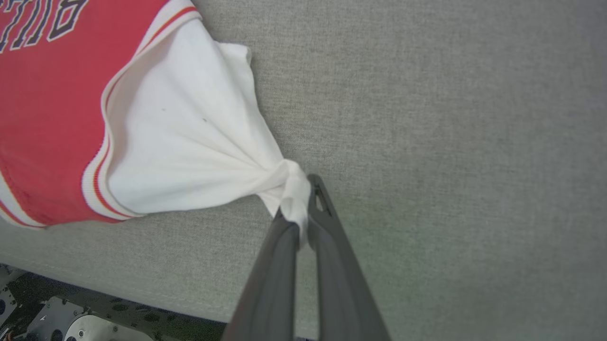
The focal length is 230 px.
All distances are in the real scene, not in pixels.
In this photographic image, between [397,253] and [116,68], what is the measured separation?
0.207 metres

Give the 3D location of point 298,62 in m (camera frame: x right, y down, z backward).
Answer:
(-0.003, -0.071, -0.154)

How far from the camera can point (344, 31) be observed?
15.2 centimetres

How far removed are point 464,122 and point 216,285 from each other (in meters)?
0.187

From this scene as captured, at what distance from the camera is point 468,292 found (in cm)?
13.0

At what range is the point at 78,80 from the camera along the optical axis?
0.476 feet

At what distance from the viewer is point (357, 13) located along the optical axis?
0.498ft

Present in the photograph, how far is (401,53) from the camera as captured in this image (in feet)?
0.484

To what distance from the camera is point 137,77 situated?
141 millimetres

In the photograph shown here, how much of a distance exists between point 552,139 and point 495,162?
0.038 metres

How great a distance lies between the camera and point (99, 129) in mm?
140

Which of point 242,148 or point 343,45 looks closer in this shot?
point 242,148

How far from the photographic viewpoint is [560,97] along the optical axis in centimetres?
13.4

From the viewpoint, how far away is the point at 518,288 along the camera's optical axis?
12.6 centimetres

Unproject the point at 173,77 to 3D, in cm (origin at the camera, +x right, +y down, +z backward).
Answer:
(-7.9, -5.6, -14.0)

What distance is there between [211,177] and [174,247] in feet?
0.204

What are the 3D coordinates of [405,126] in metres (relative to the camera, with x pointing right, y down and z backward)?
(0.064, -0.026, -0.143)

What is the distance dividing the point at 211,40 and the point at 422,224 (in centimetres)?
16.9

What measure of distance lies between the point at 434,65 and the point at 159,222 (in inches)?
8.02
